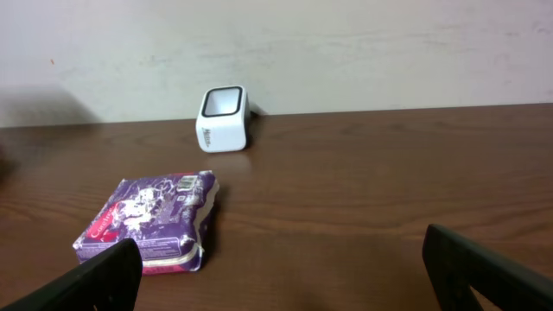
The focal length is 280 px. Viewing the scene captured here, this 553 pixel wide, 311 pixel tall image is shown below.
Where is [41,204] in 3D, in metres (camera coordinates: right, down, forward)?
(-0.374, 0.081, 0.447)

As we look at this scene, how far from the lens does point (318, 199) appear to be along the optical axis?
0.37m

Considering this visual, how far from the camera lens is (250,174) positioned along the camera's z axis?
44.3 cm

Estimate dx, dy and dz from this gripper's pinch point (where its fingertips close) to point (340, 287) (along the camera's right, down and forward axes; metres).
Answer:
(0.062, 0.090, 0.167)

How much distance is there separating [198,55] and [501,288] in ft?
2.04

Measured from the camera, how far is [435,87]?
0.54 m

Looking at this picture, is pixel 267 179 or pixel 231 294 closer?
pixel 231 294

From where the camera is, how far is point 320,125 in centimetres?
55.9

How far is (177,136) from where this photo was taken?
60.4 cm

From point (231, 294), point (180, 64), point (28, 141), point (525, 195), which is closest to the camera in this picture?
point (231, 294)

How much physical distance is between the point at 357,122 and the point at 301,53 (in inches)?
6.92

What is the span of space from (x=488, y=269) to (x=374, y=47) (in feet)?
1.73

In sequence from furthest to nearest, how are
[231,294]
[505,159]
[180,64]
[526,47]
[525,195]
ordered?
[180,64] > [526,47] > [505,159] > [525,195] > [231,294]

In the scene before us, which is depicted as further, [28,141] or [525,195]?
[28,141]

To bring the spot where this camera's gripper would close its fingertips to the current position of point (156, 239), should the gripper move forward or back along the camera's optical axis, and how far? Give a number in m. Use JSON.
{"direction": "forward", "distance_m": 0.176}

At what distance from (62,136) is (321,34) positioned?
66.8 centimetres

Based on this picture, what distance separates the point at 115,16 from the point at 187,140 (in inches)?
11.95

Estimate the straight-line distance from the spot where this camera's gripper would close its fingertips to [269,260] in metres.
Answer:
0.22

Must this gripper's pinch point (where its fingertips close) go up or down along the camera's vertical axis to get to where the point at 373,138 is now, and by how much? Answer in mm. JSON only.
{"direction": "up", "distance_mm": 62}

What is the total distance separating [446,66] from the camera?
20.31 inches

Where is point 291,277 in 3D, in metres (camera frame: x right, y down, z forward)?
(0.017, 0.122, 0.277)

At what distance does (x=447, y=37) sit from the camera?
492 millimetres

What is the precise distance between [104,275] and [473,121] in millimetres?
585

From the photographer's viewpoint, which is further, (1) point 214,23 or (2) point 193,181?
(1) point 214,23

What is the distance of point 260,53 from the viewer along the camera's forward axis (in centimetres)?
56.9

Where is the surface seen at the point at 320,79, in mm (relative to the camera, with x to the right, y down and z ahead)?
(94, -153, 574)

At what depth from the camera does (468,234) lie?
0.953 feet
